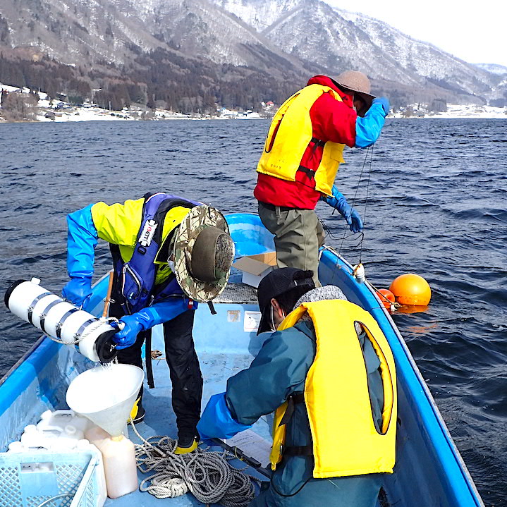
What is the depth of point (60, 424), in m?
3.791
